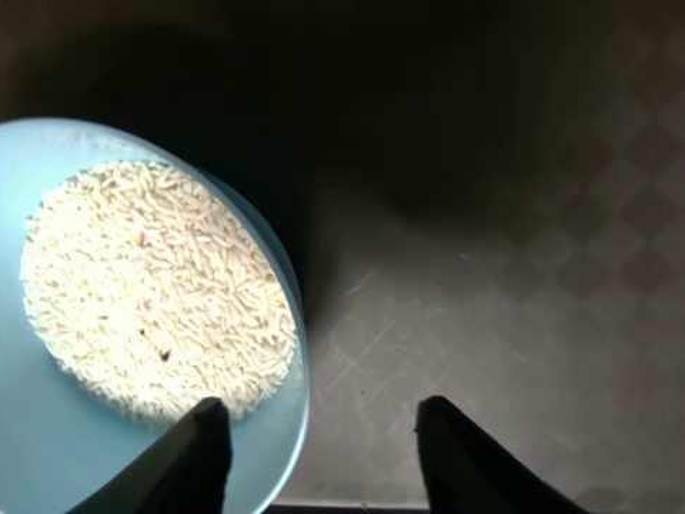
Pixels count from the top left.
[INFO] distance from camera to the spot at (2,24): 0.141 meters
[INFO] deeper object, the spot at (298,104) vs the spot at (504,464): the spot at (298,104)
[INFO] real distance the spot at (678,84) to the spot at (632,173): 0.024 meters
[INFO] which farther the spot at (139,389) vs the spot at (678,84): the spot at (139,389)
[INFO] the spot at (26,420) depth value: 0.146 meters
